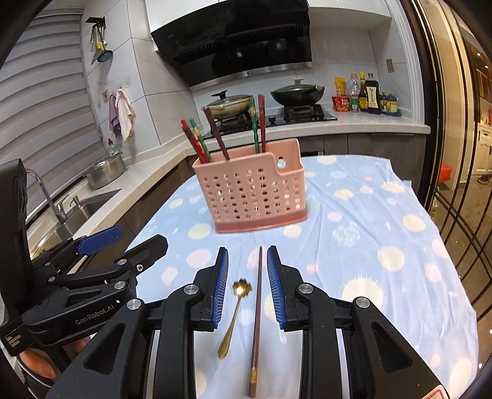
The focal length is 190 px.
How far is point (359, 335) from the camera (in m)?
0.049
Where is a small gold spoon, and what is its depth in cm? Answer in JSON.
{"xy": [235, 310], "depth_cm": 23.0}
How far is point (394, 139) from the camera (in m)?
0.682
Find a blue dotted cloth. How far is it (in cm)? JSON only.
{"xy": [384, 215], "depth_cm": 30.5}
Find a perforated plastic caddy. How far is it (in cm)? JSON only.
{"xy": [251, 196], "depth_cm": 32.6}
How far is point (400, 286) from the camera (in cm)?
18.4
